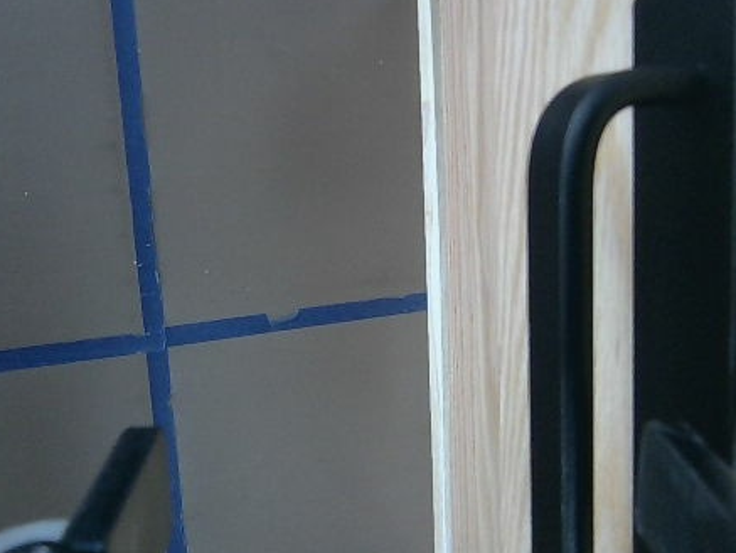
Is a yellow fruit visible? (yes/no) No.
